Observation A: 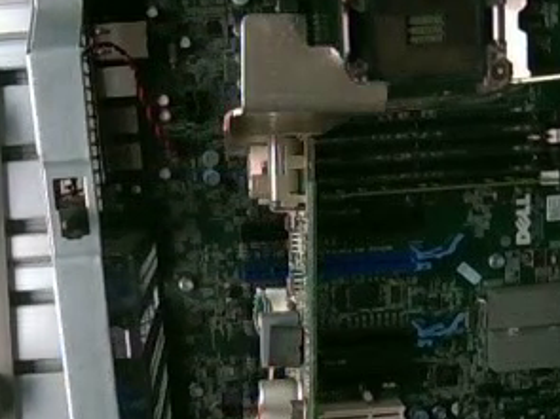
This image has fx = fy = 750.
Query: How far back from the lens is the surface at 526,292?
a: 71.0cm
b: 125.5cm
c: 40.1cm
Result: c
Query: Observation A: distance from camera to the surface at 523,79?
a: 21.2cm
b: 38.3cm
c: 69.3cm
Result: b
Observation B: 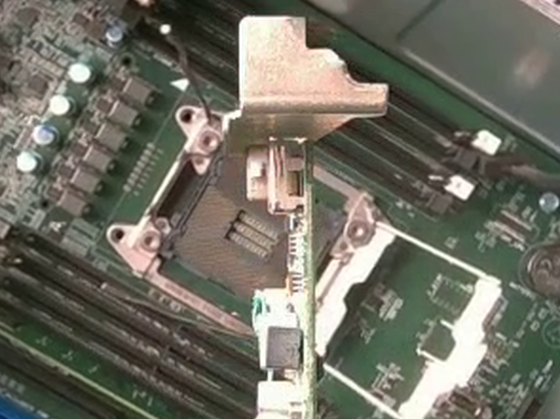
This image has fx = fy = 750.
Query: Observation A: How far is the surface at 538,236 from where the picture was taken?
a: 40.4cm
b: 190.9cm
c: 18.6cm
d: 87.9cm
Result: a
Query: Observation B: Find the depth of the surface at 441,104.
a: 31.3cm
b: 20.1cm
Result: a
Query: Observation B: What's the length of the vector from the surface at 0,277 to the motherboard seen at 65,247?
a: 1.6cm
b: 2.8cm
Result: b
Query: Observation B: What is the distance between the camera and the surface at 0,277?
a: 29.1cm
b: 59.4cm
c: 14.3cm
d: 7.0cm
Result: a
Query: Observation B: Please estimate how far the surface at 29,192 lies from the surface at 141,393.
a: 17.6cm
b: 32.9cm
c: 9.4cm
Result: c
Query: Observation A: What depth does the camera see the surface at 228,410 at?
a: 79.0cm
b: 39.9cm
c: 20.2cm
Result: b
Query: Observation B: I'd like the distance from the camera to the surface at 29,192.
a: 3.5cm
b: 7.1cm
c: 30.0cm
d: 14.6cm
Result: c
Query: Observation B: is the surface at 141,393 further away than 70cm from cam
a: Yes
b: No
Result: b
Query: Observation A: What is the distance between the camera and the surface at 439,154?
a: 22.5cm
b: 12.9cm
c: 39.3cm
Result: c
